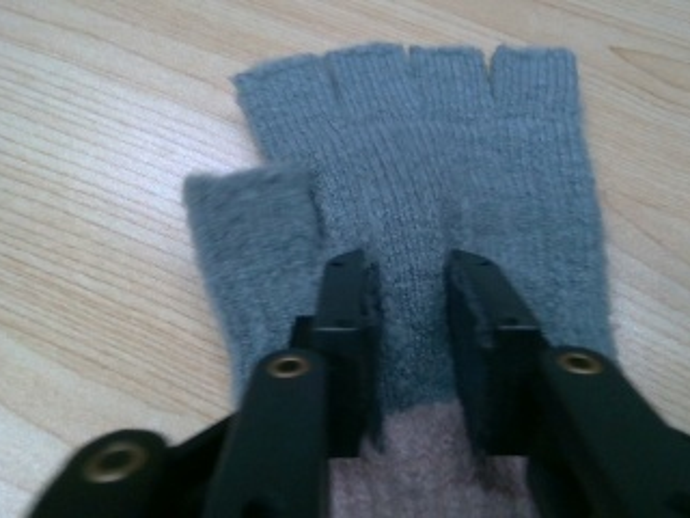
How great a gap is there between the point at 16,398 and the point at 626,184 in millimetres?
168

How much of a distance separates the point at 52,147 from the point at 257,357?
94 millimetres

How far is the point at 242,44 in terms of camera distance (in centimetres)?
15.1

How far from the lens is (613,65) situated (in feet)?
0.483

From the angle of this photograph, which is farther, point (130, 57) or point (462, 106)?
point (130, 57)

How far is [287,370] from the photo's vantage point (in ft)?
0.228

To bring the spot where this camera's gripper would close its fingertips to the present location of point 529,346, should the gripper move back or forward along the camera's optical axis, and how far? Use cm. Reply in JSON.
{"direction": "back", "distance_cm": 4.2}

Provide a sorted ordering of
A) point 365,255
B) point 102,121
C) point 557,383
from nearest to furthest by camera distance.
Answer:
point 557,383 < point 365,255 < point 102,121

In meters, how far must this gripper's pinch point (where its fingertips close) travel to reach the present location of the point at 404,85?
0.055

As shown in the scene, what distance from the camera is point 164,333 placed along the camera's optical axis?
117 millimetres

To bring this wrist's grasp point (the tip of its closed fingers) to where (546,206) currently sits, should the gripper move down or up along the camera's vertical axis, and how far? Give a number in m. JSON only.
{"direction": "up", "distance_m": 0.019}

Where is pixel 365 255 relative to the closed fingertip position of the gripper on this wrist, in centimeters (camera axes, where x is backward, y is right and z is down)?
(1.4, -1.0, -0.7)

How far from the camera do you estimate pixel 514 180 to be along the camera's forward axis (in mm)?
113

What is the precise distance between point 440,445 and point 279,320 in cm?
4.0

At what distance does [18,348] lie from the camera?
116 millimetres

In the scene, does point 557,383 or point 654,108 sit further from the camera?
point 654,108

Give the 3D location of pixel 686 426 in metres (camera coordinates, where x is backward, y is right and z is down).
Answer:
(-0.108, 0.082, 0.040)

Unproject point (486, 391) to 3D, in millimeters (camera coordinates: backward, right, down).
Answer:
(-72, 22, 21)

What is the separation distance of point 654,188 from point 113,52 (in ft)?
0.556

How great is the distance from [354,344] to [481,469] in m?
0.040

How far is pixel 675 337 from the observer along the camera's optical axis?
115 millimetres

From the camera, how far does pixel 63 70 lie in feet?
0.484

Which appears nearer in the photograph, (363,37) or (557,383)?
(557,383)

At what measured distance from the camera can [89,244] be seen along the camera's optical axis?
0.126 metres

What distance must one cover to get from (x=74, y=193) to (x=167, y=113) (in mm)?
34

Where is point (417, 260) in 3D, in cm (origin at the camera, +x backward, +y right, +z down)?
(-9.9, 1.5, 0.0)

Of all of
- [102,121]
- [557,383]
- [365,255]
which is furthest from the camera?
[102,121]
